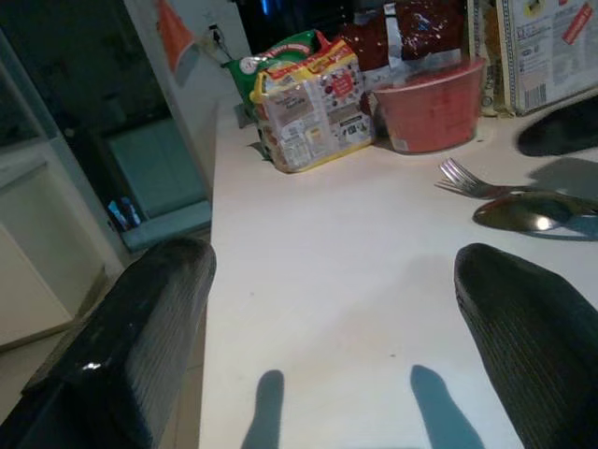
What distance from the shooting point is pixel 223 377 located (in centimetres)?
22.4

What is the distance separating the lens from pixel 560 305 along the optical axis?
67 mm

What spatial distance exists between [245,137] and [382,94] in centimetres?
44.0

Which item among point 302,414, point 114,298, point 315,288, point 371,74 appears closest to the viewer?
point 114,298

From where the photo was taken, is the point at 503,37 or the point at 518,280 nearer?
the point at 518,280

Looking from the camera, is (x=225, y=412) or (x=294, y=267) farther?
(x=294, y=267)

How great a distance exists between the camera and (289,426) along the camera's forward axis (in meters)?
0.182

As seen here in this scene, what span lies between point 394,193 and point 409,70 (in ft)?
0.709

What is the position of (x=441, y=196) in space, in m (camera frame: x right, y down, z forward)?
(0.125, -0.025, 0.340)

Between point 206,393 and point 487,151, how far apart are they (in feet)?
1.163

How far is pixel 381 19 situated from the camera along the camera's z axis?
18.86 inches

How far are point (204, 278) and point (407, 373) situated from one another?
13.5cm

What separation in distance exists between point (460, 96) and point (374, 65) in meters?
0.139

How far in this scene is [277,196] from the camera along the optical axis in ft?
1.517

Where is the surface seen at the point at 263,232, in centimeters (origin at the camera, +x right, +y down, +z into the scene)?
(-3.8, 0.8, 38.4)

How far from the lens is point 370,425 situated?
0.170 m

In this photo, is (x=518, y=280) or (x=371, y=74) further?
(x=371, y=74)

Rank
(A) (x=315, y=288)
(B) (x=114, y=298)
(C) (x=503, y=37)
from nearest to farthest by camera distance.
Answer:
(B) (x=114, y=298), (A) (x=315, y=288), (C) (x=503, y=37)

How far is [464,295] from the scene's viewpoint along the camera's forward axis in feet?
0.311

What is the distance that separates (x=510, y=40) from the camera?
0.424 meters

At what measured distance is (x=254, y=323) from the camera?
26.0 centimetres

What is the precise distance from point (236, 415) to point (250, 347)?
0.048 m

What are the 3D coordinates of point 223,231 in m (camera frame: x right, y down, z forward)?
(-0.086, 0.008, 0.418)
